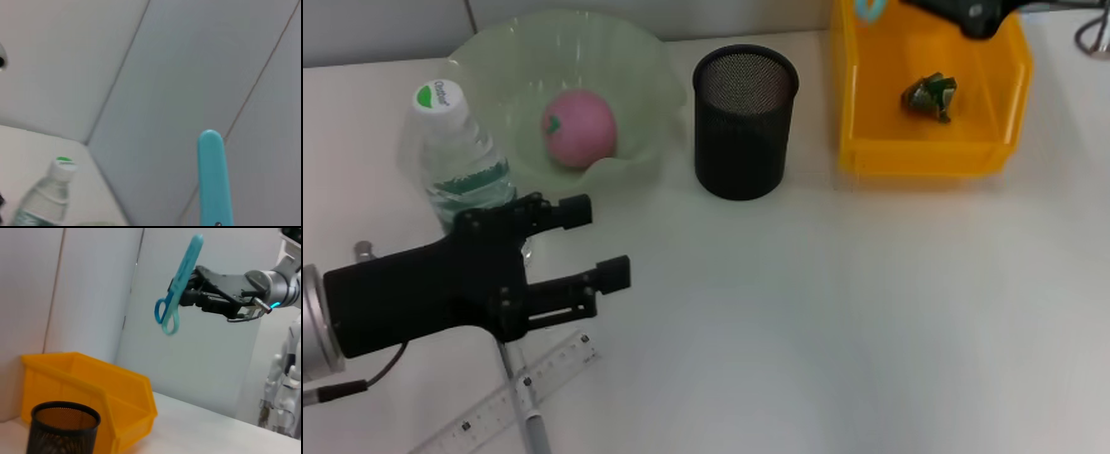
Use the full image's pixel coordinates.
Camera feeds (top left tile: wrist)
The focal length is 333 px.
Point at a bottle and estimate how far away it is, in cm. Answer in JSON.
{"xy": [47, 198], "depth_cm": 40.6}
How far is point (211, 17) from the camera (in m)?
0.657
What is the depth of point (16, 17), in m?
0.757
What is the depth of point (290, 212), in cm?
44.2
